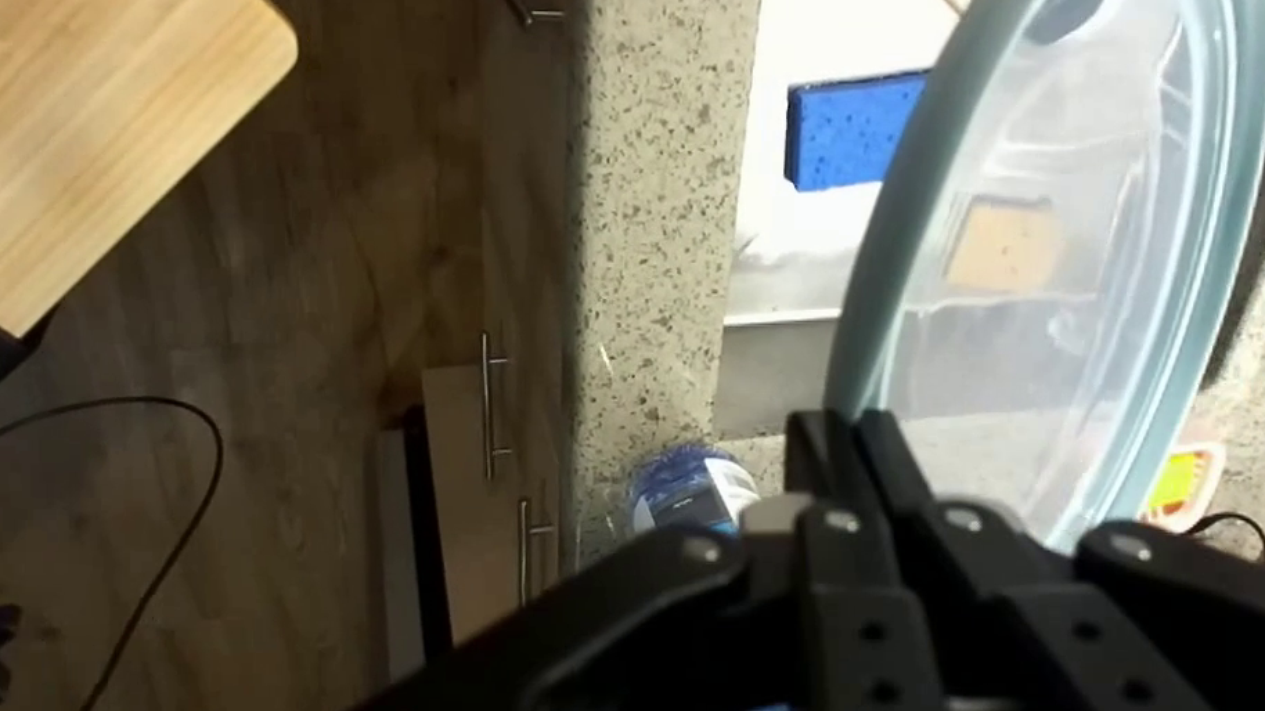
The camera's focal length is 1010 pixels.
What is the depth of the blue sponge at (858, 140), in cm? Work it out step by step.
Actual size ≈ 7.4 cm
Edge pixels: (851, 79), (864, 182)
Apparent size = √((864 − 851)² + (182 − 79)²) = 104 px
Distance = focal length × actual size / apparent size = 1010 × 7.4 / 104 = 71.9 cm
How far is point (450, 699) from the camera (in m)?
0.095
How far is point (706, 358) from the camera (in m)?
0.617
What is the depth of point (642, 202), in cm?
54.8
